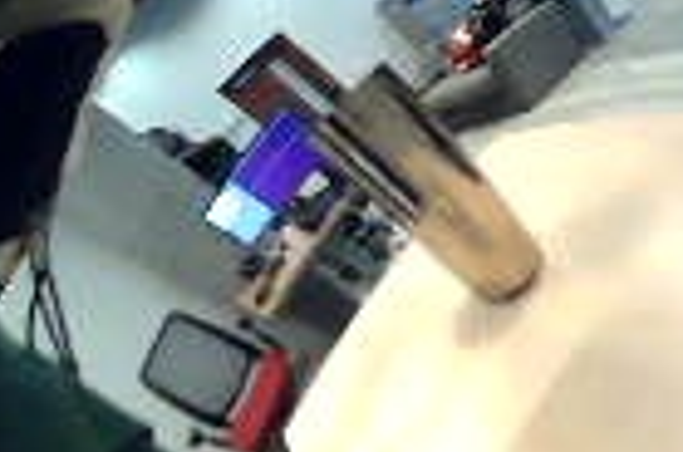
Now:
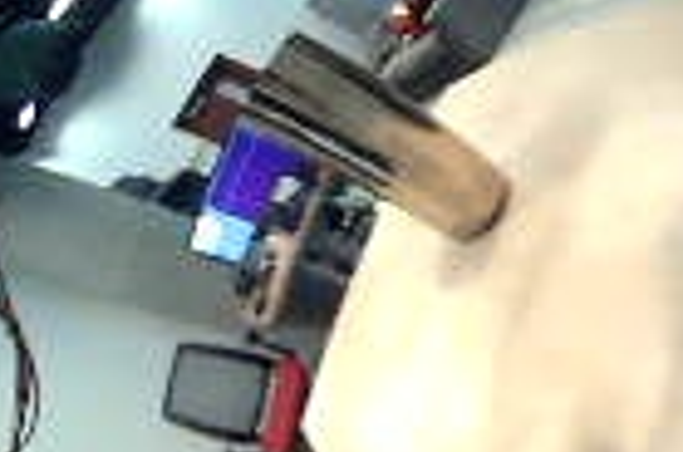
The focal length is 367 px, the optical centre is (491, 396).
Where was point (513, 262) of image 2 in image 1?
[534, 336]
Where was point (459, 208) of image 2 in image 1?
[490, 269]
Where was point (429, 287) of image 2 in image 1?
[446, 339]
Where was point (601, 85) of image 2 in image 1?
[646, 184]
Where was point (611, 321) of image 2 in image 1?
[613, 416]
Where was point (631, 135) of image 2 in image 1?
[664, 242]
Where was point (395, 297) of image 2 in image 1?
[407, 333]
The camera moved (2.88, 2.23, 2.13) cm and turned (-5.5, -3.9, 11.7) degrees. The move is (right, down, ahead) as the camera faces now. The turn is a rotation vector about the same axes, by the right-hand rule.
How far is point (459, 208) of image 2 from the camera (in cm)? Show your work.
In image 1: (490, 269)
Lens distortion: too large to triangulate
Estimated depth ≈ 36.1 cm
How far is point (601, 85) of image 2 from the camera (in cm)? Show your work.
In image 1: (646, 184)
Lens distortion: too large to triangulate
Estimated depth ≈ 32.3 cm
